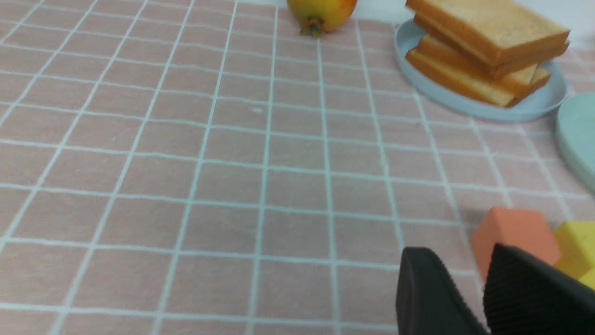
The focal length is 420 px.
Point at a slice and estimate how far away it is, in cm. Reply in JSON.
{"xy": [476, 87], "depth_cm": 39.9}
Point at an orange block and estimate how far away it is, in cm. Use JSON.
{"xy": [511, 227], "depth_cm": 25.2}
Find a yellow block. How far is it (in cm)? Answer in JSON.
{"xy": [575, 233], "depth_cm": 26.0}
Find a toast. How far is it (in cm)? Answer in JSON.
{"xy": [500, 31], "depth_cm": 37.3}
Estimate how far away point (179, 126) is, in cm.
31.6
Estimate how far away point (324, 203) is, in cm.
28.5
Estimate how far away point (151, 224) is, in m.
0.248
